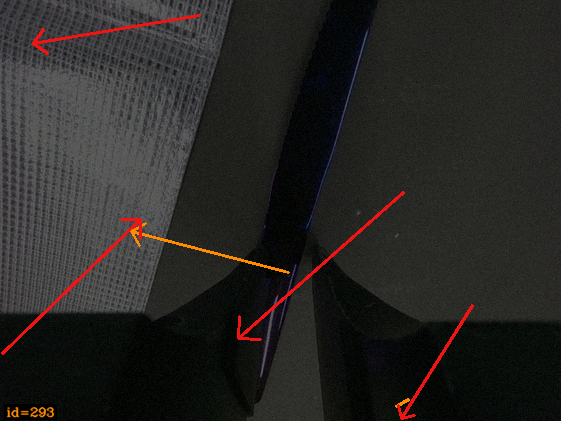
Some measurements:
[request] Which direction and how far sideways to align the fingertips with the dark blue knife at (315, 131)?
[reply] right 1.0 centimetres
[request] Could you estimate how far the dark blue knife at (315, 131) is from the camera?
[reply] 12.6 centimetres
